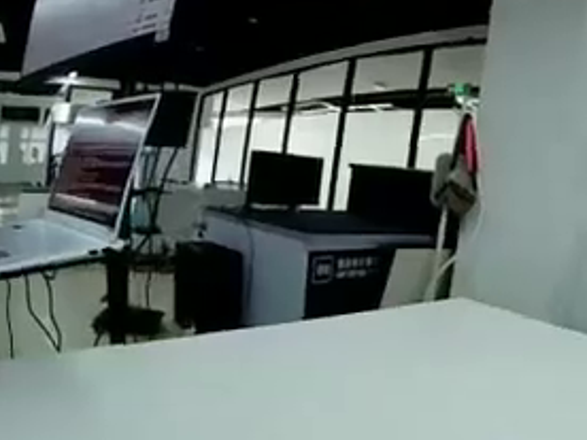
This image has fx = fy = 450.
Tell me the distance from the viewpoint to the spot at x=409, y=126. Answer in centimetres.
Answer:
389.0 cm, roughly.
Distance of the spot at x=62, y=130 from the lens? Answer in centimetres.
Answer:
I'd say 502.4 cm.
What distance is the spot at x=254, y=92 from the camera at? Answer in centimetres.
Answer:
Estimated at 555.4 cm.
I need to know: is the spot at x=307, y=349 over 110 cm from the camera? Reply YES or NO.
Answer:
NO.
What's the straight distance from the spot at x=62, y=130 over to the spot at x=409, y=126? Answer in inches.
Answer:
Roughly 162.3 in in a straight line.
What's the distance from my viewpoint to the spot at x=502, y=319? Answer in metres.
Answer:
Maybe 0.914 m.
